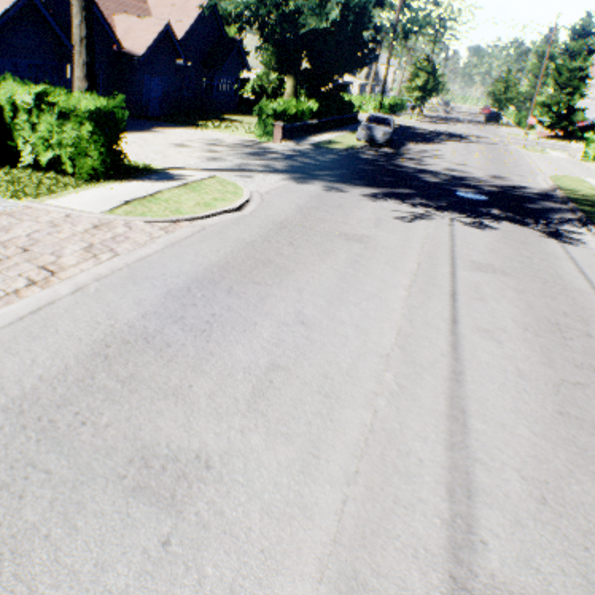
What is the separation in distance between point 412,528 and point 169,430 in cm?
226

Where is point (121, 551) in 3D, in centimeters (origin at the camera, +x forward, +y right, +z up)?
(378, -125, -176)

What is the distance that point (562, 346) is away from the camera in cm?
798

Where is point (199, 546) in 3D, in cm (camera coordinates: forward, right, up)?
(393, -73, -178)

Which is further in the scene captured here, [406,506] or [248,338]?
[248,338]

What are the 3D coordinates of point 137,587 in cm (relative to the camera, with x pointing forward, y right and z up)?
(357, -107, -188)

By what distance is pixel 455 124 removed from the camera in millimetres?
57555

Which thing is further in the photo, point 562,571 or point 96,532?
point 562,571

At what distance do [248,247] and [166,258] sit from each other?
1809 millimetres

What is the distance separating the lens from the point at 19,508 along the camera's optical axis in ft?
12.8

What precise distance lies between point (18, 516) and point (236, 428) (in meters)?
1.97

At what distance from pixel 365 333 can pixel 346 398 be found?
1.65 m

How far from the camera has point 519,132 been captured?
2255 inches

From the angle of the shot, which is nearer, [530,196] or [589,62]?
[530,196]

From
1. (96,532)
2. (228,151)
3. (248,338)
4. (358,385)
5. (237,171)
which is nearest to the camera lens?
(96,532)

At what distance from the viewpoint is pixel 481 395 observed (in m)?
6.40

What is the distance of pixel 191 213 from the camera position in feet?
36.3

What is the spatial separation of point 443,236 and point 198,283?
7080 mm

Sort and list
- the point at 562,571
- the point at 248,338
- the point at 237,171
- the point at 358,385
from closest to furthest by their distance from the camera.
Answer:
the point at 562,571 → the point at 358,385 → the point at 248,338 → the point at 237,171

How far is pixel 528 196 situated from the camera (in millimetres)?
19718

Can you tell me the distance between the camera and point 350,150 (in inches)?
992

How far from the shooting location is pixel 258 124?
24011 mm

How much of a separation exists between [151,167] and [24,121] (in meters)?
3.84
